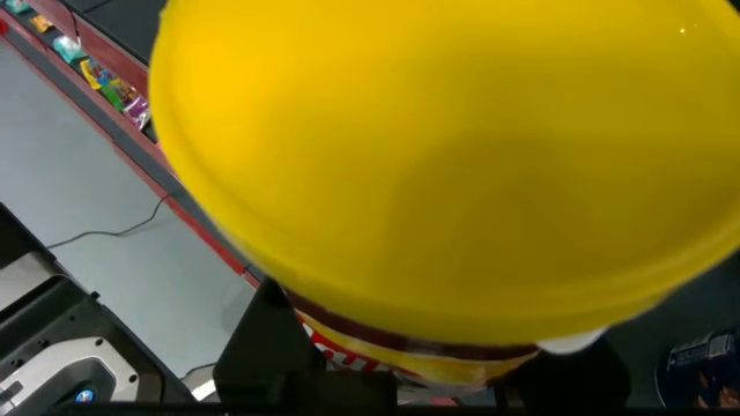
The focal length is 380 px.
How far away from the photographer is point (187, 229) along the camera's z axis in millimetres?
1377

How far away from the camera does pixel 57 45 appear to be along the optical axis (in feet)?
3.841

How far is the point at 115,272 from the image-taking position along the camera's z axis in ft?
4.346

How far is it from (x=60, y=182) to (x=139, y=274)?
525 millimetres

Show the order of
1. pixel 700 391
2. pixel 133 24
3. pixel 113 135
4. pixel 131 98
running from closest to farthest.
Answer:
pixel 700 391
pixel 133 24
pixel 131 98
pixel 113 135

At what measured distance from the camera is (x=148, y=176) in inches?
56.46

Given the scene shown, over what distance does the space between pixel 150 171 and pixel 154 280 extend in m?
0.411

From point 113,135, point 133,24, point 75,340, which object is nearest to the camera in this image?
point 75,340

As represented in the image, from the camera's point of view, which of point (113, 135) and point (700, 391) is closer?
point (700, 391)

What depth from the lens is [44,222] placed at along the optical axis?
137.4 cm

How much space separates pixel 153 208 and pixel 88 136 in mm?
463

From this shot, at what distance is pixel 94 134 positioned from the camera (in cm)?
154.4

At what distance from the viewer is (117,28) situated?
0.507 metres

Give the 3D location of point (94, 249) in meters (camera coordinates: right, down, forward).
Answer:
(-1.002, 0.141, 1.368)

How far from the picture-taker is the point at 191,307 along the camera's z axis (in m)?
1.253

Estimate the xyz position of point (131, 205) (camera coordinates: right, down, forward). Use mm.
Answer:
(-906, -19, 1430)

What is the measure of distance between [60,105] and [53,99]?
0.156ft

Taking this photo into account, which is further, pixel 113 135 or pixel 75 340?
pixel 113 135

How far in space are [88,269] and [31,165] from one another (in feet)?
1.680

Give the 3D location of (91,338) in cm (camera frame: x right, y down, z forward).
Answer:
(-30.5, 14.0, 41.3)

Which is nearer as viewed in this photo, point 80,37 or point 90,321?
point 90,321

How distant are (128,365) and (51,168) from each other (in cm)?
148.6

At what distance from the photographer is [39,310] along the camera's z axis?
42.6 cm
